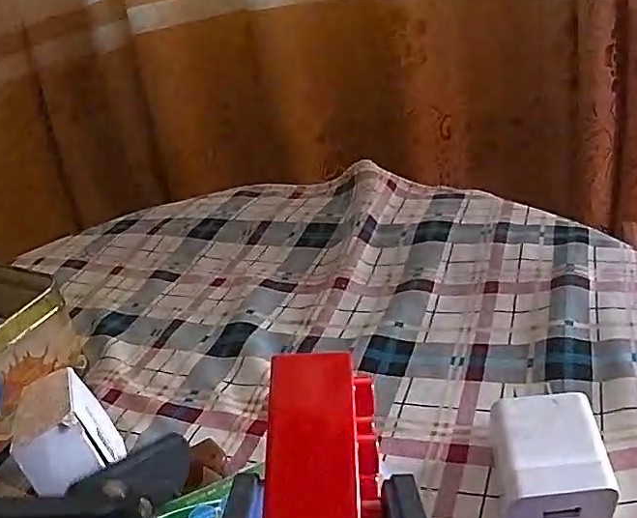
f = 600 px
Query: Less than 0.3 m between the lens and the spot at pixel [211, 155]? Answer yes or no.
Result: No
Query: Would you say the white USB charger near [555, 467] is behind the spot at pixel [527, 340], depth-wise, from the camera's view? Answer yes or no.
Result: No
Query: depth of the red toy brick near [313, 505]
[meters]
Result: Approx. 0.106 m
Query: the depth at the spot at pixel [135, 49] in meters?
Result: Approx. 0.671 m
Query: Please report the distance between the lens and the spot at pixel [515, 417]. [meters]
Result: Approx. 0.191 m
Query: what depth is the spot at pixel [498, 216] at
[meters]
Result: Approx. 0.353 m
